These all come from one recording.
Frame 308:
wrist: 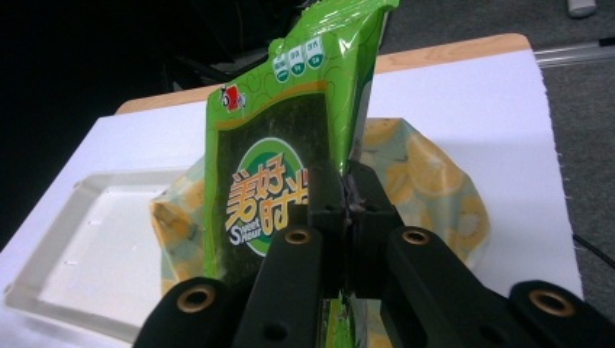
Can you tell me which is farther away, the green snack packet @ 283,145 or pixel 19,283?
pixel 19,283

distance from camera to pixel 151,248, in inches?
~16.0 inches

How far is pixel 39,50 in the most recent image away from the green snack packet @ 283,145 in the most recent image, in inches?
~55.3 inches

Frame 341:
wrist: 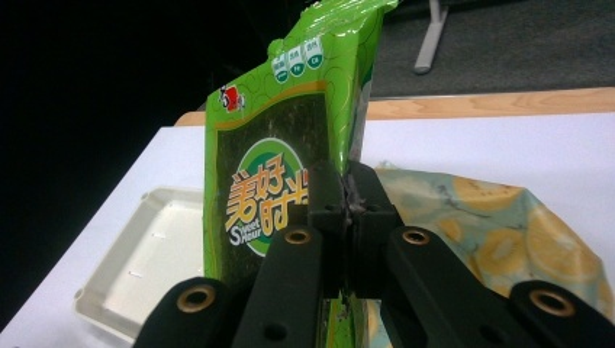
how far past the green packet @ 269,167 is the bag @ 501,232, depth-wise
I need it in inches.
~4.3 inches

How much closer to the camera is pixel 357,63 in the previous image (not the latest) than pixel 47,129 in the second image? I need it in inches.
35.5 inches

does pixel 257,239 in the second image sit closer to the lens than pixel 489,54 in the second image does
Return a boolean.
true

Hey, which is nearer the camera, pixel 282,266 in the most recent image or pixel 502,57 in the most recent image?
pixel 282,266 in the most recent image

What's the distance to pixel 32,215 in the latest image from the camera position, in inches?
~38.1 inches

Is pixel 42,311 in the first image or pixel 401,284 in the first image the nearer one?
pixel 401,284 in the first image

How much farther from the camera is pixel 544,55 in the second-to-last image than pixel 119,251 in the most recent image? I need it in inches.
23.8 inches

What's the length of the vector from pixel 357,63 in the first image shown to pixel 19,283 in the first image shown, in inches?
~21.9 inches

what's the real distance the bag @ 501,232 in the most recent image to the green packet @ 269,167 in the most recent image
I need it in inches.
~8.6 inches

